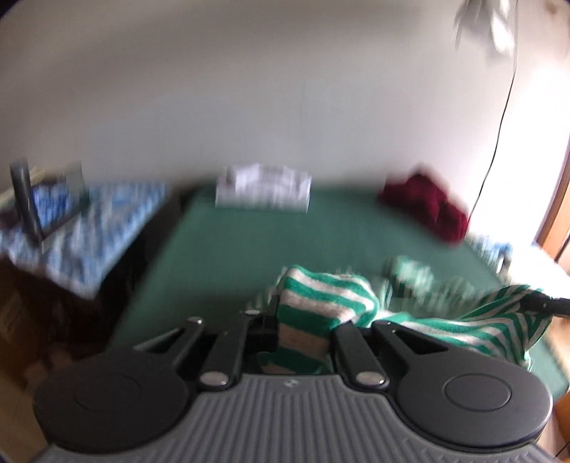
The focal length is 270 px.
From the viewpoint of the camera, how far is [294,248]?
1.761 feet

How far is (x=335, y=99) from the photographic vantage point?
70.4cm

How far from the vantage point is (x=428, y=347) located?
0.075 m

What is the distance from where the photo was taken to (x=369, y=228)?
64.3 centimetres

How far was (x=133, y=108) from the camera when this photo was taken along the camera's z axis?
2.151ft

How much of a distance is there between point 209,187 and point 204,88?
30.5 cm

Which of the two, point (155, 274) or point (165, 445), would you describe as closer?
point (165, 445)

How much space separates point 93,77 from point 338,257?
94.9 cm

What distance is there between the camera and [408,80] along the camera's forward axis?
66.6cm

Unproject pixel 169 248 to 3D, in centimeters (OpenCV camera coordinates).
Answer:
(-24.8, 2.0, 49.0)

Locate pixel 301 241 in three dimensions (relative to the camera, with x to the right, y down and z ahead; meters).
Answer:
(0.017, 0.006, 0.560)

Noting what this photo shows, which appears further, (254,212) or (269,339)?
(254,212)

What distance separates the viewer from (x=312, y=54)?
623 mm

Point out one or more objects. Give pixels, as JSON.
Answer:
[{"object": "striped shirt", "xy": [321, 296]}]

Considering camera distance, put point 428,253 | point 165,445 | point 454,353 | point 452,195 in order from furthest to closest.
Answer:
point 452,195, point 428,253, point 454,353, point 165,445

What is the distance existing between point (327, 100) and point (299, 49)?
0.179 m

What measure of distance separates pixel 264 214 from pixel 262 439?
61.4 centimetres

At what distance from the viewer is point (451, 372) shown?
0.184ft
